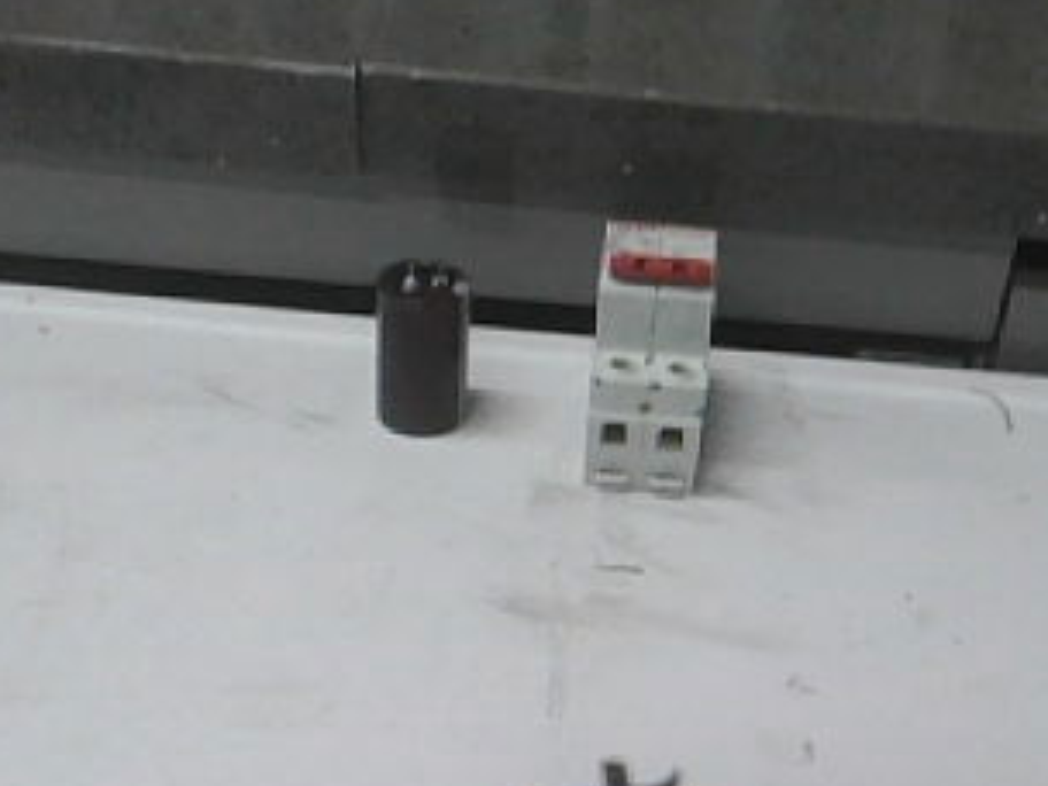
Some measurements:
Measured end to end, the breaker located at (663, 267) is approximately 83 millimeters.
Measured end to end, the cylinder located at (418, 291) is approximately 56 millimeters.
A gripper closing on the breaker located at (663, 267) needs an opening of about 35 millimeters.
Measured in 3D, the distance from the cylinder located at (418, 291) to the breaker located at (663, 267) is 77 millimeters.
